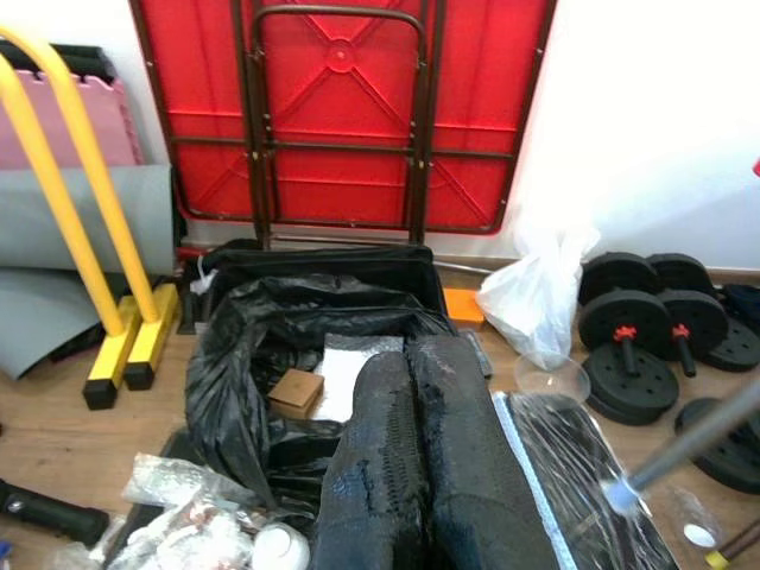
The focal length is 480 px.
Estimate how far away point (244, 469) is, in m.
0.772
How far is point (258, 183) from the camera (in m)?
1.146
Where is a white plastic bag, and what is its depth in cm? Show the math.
Pixel: (526, 299)
Edges: (516, 351), (547, 228)
Size in the image = sqrt((547 - 516)^2 + (351 - 228)^2) = 127 px
Physical size: about 31.9 cm
Depth = focal length * physical size / size in the image = 480 * 31.9 / 127 = 120.6 cm
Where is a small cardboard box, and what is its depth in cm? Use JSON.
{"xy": [293, 397], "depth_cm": 90.7}
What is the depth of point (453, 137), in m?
1.144
